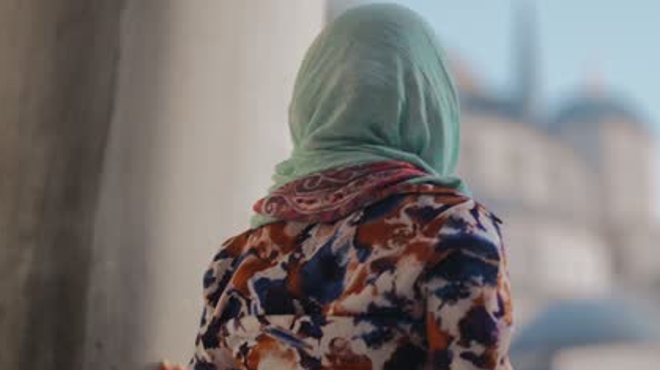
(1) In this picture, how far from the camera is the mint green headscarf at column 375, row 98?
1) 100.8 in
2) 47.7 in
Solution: 1
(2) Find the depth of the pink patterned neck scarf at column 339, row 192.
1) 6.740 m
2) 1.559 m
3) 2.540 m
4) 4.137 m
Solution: 3
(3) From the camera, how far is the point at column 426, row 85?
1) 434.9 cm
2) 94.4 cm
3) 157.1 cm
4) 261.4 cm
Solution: 4
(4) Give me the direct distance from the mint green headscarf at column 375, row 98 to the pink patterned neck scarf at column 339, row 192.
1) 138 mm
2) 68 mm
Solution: 1
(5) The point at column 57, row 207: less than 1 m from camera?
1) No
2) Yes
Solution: 1
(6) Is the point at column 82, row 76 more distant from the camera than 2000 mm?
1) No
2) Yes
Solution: 2
